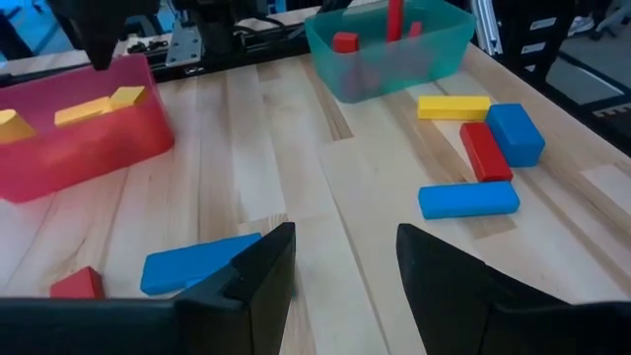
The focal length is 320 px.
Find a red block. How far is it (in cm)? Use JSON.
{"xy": [491, 169], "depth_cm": 27.7}
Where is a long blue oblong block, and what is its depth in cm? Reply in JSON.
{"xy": [460, 200], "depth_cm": 25.7}
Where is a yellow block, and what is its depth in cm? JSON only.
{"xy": [439, 107], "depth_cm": 34.4}
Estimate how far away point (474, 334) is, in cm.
6.3
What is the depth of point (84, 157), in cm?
31.5
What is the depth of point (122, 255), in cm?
26.6
